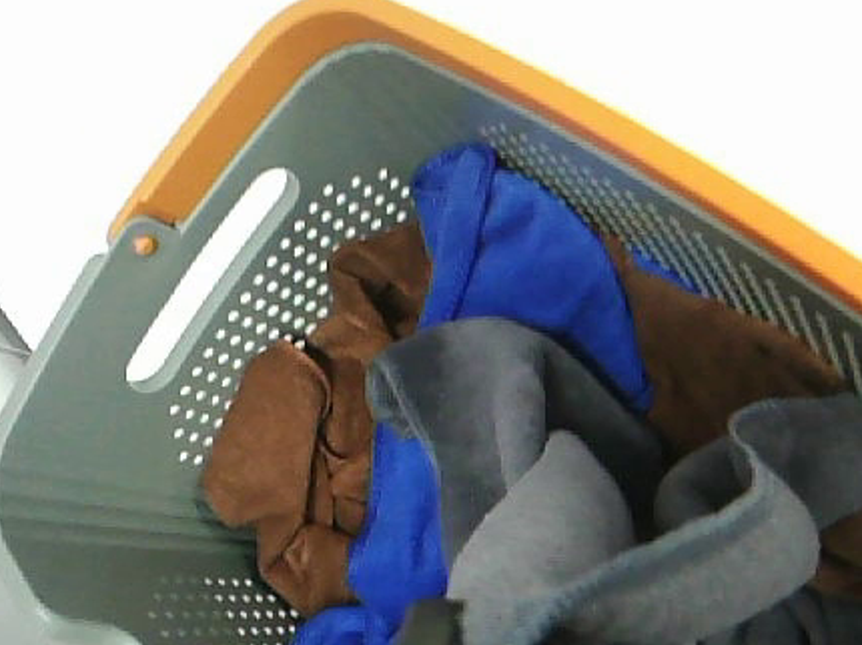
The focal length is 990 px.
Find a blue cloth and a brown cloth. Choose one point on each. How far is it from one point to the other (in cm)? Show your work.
Blue cloth: at (516, 255), depth: about 43.4 cm
Brown cloth: at (289, 473), depth: about 46.8 cm
Gap in the image plane: about 14.4 cm
Depth gap = 46.8 - 43.4 = 3.4 cm
Distance = sqrt(gap in the image plane^2 + depth gap^2) = sqrt(14.4^2 + 3.4^2) = 14.8 cm
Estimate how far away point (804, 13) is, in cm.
48.6
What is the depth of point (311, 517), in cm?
48.0
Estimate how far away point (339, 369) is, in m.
0.48
